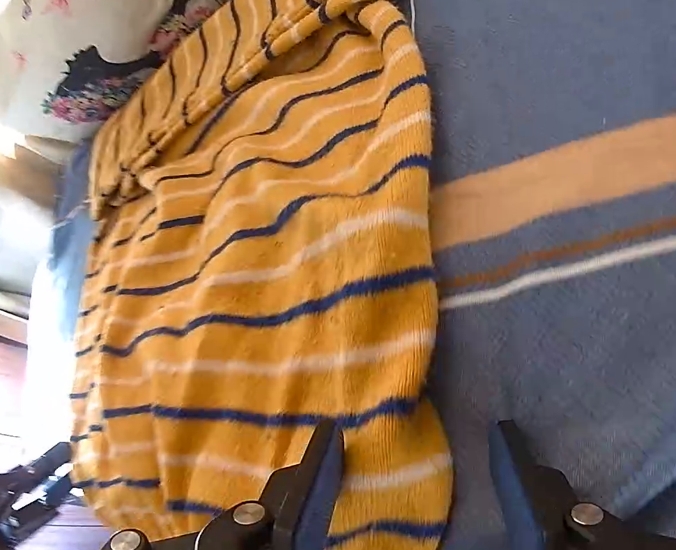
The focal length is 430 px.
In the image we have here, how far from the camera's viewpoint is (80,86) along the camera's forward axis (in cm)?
48.2

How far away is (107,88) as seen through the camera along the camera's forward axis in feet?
1.659

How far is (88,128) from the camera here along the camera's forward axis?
1.897ft

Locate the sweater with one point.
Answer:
[269,272]

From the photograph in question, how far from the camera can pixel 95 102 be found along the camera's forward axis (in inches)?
20.59

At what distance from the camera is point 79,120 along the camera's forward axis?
0.551 metres

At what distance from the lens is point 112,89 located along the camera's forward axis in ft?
1.672

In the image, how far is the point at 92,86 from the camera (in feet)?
1.605

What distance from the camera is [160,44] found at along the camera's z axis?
0.474 m
